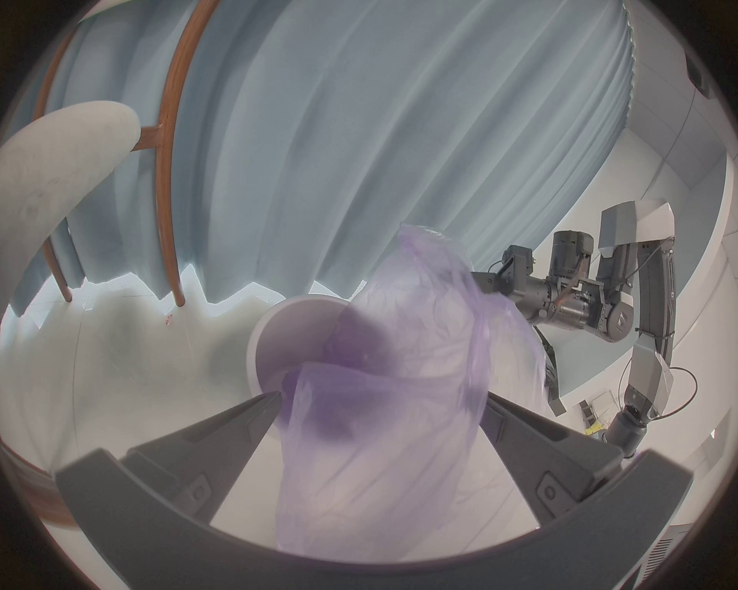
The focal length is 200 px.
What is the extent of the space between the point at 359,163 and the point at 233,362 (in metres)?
0.479

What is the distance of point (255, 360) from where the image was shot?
20.1 centimetres

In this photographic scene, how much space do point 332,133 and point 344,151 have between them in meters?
0.042

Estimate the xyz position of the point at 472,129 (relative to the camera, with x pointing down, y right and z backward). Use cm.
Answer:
(-45.8, 28.4, -40.9)

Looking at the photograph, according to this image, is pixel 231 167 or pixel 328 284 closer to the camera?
pixel 231 167

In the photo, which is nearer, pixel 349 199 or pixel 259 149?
pixel 259 149

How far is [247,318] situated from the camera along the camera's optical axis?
0.467m

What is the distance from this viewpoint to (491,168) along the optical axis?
1.565 feet

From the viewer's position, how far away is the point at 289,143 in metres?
0.301

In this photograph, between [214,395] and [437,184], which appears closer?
[214,395]

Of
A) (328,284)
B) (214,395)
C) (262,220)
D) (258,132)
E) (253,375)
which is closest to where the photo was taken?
(253,375)

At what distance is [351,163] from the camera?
31.7 centimetres

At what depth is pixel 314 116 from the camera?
275mm

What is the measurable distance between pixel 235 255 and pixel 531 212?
4.722 ft

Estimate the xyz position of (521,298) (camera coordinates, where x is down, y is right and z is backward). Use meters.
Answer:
(0.003, 0.169, -0.188)

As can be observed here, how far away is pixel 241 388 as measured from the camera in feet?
1.149

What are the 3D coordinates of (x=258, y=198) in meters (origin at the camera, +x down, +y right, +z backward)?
(-0.192, -0.216, -0.337)

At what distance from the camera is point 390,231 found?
50.8 cm

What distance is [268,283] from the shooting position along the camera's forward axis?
0.523 m

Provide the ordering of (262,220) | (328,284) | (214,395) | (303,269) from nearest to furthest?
(214,395) < (262,220) < (303,269) < (328,284)

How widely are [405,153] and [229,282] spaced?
51.0cm

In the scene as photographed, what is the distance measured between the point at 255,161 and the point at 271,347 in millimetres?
311

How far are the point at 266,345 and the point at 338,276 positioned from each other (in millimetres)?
379
